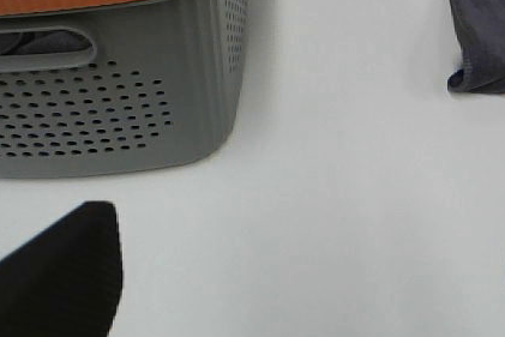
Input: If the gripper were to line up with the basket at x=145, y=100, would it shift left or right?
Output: Left
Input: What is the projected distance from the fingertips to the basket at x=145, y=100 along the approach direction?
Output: Roughly 0.228 m
